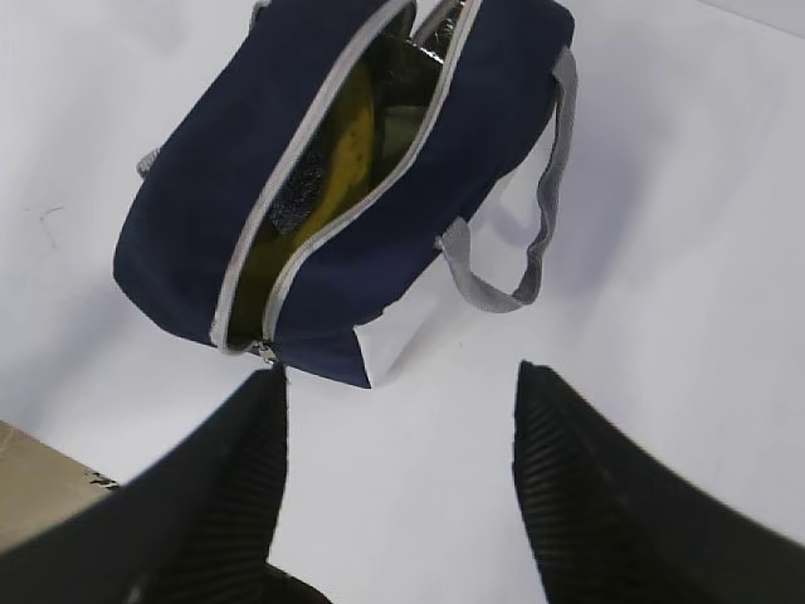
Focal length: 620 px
How far should the end effector advance along its axis to be level with the lunch bag at pixel x=215, y=203? Tell me briefly.
Answer:
18.1 cm along the approach axis.
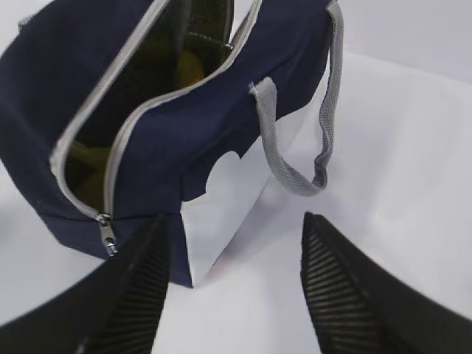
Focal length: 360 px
How far should the end effector advance along its axis to be level with the open bag at pixel x=192, y=139? Tell me briefly.
Answer:
10.4 cm along the approach axis.
